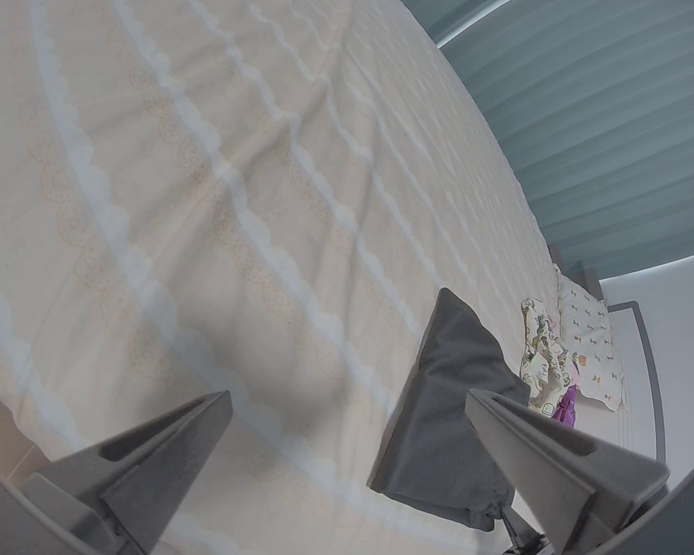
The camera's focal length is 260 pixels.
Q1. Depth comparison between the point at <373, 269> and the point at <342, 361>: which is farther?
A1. The point at <373, 269>.

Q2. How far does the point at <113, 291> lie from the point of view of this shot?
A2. 97 millimetres.

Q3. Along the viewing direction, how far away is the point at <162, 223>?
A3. 118 millimetres.

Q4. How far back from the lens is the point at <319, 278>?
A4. 183 millimetres.

